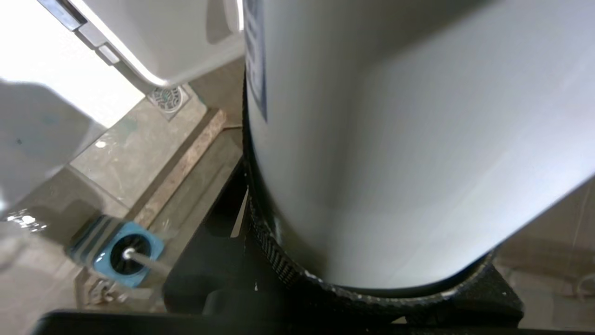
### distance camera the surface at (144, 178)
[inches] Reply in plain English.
About 30.6 inches from the camera.

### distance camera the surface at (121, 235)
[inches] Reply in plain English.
About 22.4 inches from the camera.

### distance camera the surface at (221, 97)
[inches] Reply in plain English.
About 33.6 inches from the camera.

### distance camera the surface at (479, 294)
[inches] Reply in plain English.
About 2.8 inches from the camera.

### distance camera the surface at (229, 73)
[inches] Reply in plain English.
About 30.3 inches from the camera.

